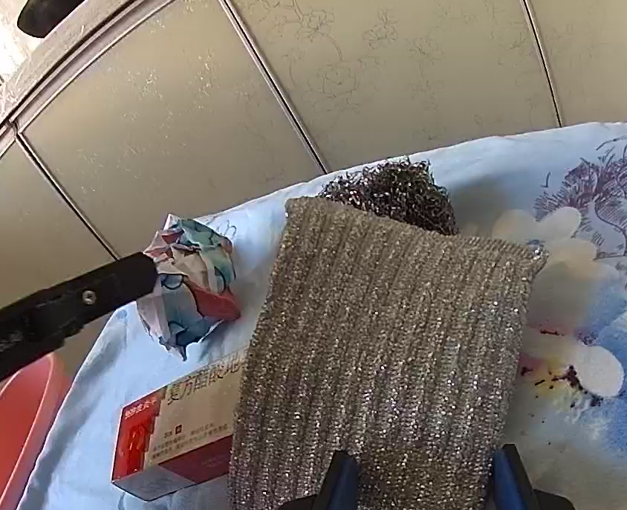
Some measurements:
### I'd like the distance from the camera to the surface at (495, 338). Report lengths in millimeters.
119 mm

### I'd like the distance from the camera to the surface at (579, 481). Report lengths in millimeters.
96 mm

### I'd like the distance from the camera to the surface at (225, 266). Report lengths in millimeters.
250 mm

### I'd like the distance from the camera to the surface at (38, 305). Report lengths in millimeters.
132 mm

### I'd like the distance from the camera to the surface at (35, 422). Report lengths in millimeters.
281 mm

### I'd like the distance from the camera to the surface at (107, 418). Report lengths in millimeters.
252 mm

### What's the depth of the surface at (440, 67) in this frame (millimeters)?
651 mm

